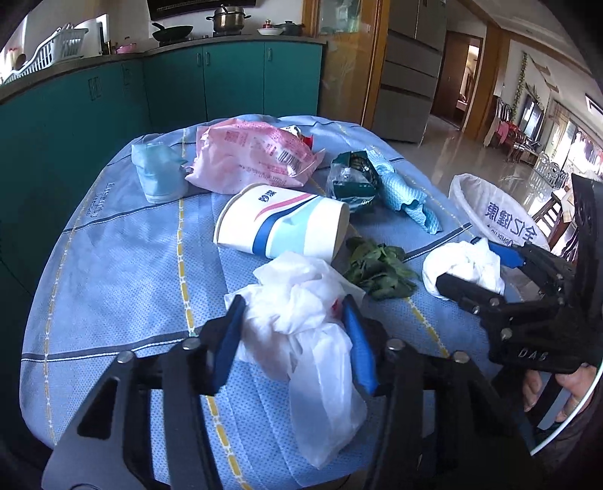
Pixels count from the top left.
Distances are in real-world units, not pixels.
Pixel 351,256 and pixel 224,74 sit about 165.7 cm from each other.
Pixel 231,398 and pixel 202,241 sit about 13.5 cm from each other.
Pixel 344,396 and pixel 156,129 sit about 187.2 cm from each other.
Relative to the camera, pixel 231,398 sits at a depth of 11.2 cm.
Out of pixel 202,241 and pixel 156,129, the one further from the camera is pixel 156,129.
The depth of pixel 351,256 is 18.4 cm.
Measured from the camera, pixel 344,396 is 8.1 cm away.
